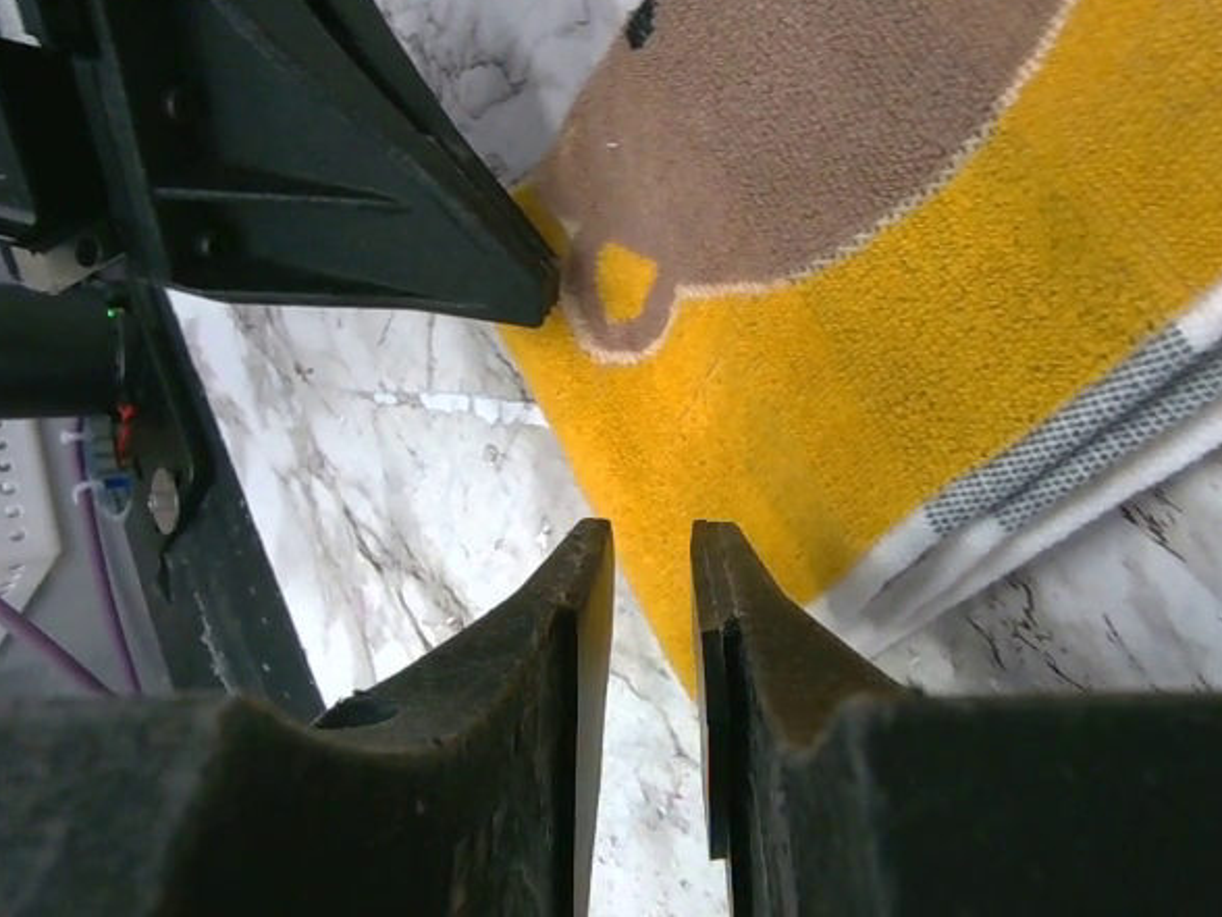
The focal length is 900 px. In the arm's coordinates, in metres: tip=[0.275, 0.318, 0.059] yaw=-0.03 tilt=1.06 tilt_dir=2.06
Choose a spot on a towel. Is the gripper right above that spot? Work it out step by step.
Towel: pixel (998, 188)
Going straight down, the gripper lands at: (771, 517)
Offset right in the picture ≈ 0.046 m
Offset up in the picture ≈ 0.054 m
Picture right, in the arm's axes = (cos(yaw), sin(yaw)) = (cos(-0.03), sin(-0.03)) = (1.000, -0.030)
Picture up, in the arm's axes = (-sin(yaw), cos(yaw)) = (0.030, 1.000)
Move = offset right · picture right + offset up · picture up = 0.046 · (1.000, -0.030) + 0.054 · (0.030, 1.000) = (0.048, 0.053) m
Goal = tip + move = (0.275, 0.318) + (0.048, 0.053) = (0.323, 0.371) m
Distance to move = √(0.048² + 0.053²) = 0.072 m
Lined up (within 0.02 m)? 0.072 ≥ 0.02, so no
